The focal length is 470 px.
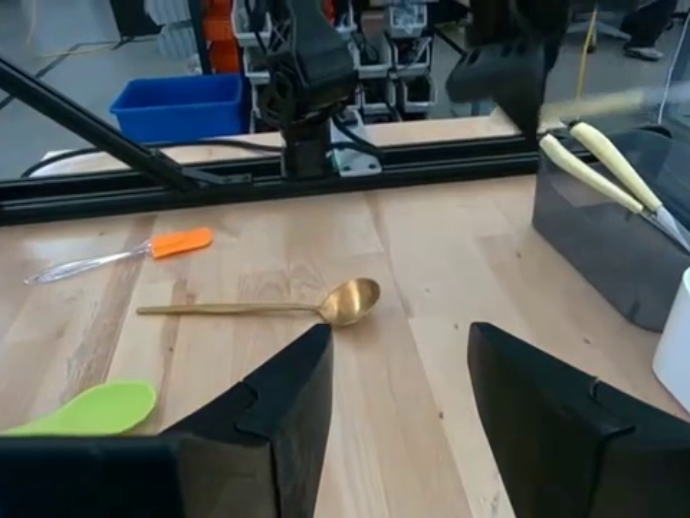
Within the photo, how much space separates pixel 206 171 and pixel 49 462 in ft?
1.795

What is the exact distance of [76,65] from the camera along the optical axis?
11.200 ft

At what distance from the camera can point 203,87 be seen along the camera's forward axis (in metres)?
2.189

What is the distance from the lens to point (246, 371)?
0.347 meters

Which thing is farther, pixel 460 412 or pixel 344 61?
pixel 344 61

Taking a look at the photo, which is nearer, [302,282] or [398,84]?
[302,282]

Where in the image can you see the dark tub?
(640,236)

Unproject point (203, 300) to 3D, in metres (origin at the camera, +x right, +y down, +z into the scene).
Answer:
(-0.123, 0.036, 0.408)

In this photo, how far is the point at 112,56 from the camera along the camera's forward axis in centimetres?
353.2

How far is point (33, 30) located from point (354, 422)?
4797mm

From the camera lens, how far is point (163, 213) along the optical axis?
52.1 cm

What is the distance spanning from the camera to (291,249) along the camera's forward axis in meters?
0.463

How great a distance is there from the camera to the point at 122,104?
2.122 meters

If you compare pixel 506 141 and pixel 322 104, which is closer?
pixel 322 104

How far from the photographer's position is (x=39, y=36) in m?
3.789

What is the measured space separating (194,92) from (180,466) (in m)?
2.403

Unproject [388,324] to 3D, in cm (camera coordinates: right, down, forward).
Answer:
(3.6, 5.3, 38.0)

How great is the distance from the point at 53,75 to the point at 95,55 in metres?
0.440
